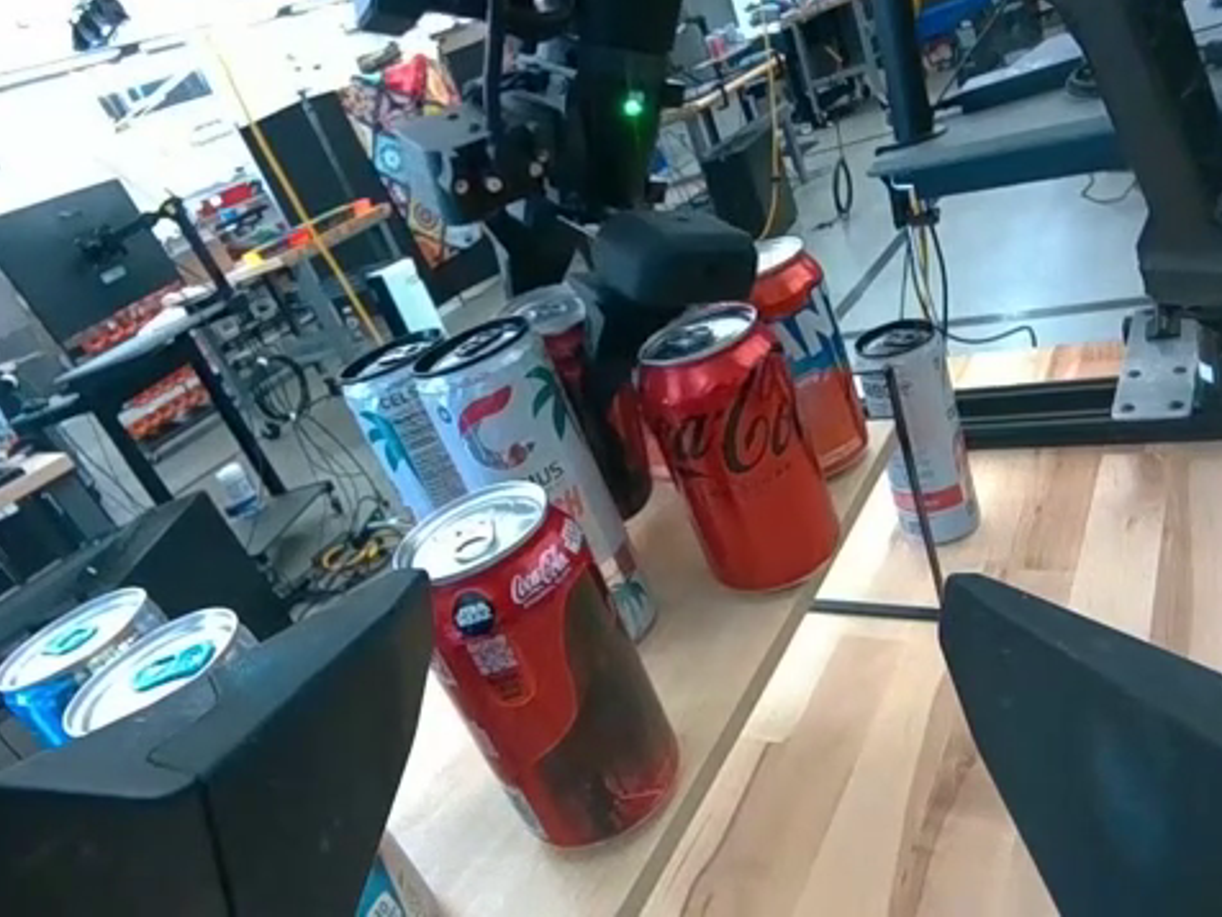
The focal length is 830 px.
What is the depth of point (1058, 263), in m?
3.007
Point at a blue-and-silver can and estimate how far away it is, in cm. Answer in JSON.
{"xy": [73, 648], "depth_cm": 27.7}
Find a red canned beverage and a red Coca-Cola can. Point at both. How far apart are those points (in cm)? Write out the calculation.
Red canned beverage: pixel (540, 671), depth ≈ 25.7 cm
Red Coca-Cola can: pixel (717, 389), depth ≈ 34.8 cm
Offset across the image ≈ 11.6 cm
Depth offset = 34.8 − 25.7 = 9.1 cm
Distance = √(offset across the image² + depth offset²) = √(11.6² + 9.1²) = 14.7 cm
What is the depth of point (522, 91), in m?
0.339
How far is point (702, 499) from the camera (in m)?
0.383
